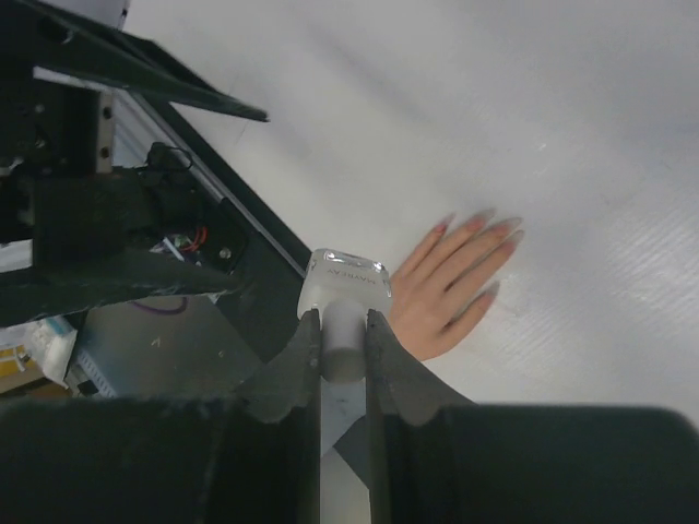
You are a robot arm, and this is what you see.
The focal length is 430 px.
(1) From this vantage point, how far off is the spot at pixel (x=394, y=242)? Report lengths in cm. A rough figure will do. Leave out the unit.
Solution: 42
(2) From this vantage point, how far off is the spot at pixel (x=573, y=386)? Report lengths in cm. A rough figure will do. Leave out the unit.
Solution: 37
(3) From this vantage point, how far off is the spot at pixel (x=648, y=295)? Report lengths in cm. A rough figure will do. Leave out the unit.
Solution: 32
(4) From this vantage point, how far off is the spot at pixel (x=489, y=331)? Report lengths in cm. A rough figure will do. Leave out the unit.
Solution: 39
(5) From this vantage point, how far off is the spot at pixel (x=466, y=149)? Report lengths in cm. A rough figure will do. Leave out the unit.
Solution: 37
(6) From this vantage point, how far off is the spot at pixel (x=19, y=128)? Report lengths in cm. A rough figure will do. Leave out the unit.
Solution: 17
